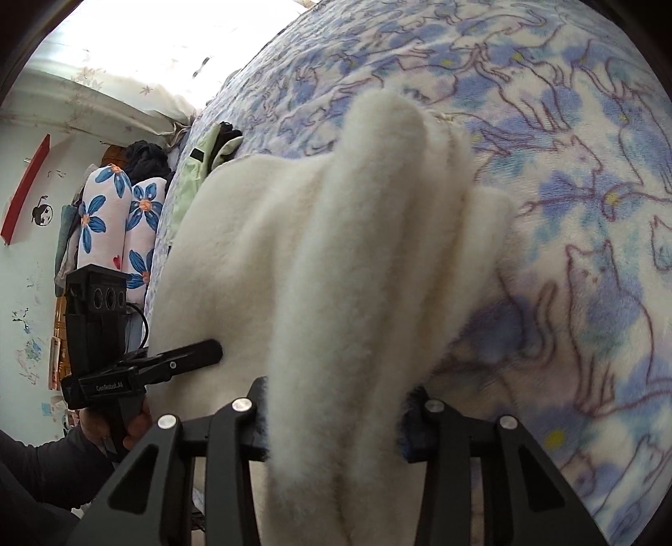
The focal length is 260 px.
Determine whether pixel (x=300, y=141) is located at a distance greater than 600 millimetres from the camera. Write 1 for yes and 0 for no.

0

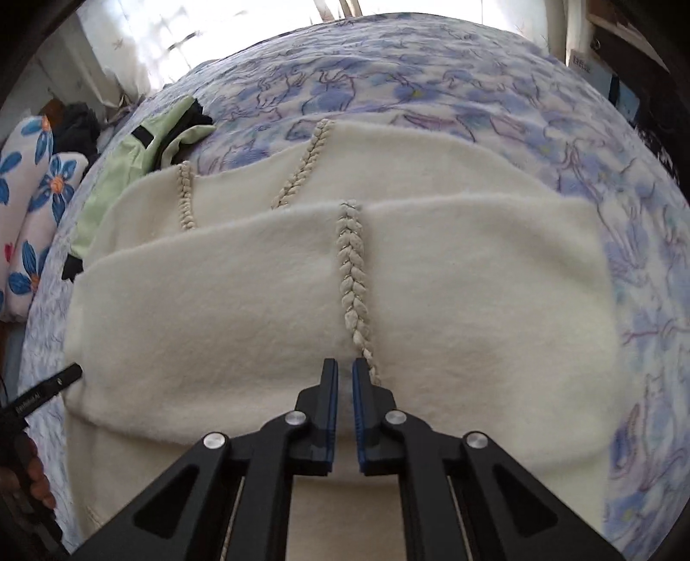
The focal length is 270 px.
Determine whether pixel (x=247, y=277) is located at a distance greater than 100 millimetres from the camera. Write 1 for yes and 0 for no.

1

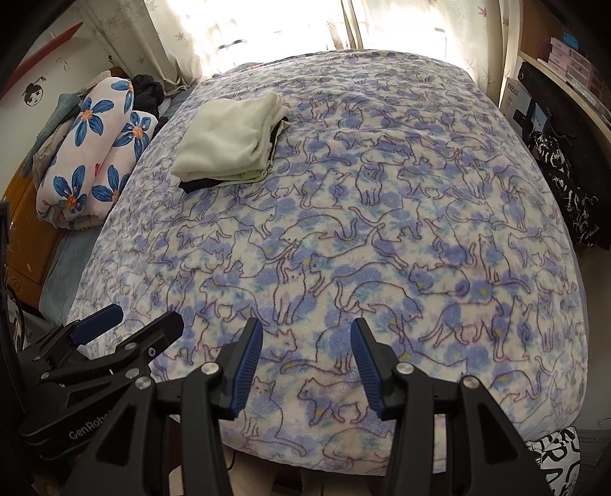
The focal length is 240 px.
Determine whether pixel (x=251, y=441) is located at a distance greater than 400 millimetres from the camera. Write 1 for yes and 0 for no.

0

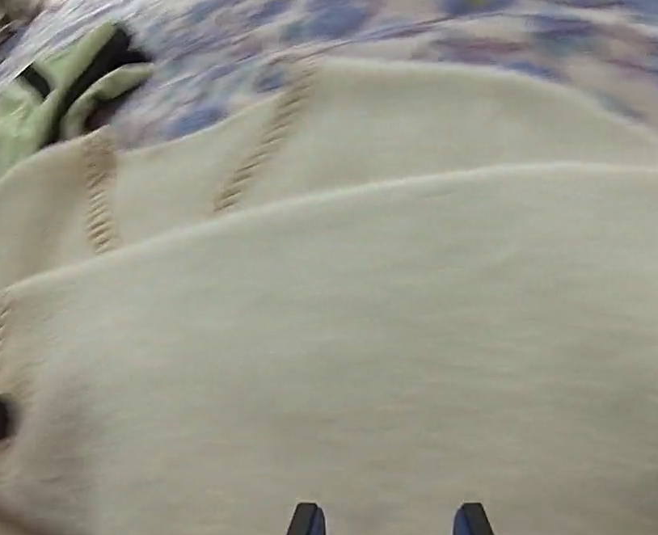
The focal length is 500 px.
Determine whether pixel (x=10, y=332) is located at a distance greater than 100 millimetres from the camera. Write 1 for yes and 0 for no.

1

